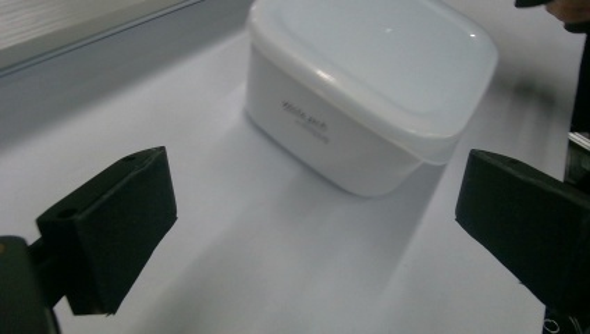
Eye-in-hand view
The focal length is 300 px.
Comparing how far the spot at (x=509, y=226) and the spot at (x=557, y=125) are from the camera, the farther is the spot at (x=557, y=125).
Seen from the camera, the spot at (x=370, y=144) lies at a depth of 135 mm.
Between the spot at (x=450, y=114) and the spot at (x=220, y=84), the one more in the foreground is the spot at (x=450, y=114).
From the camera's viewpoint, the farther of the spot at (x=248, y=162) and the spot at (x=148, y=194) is the spot at (x=248, y=162).
